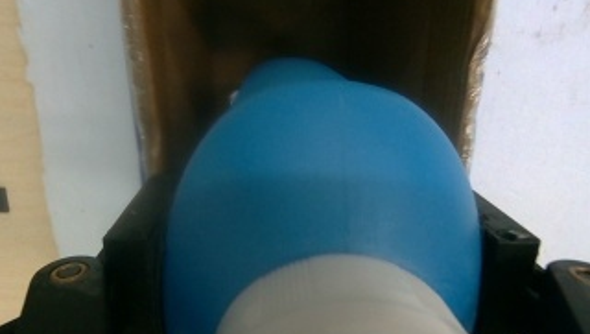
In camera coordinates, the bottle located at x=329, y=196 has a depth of seven centimetres.
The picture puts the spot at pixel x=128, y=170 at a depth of twenty-nine centimetres.
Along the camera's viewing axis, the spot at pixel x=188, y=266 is seven centimetres out.
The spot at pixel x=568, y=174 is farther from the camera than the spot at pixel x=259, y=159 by twenty-four centimetres.
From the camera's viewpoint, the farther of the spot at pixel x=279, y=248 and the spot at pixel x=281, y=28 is the spot at pixel x=281, y=28.
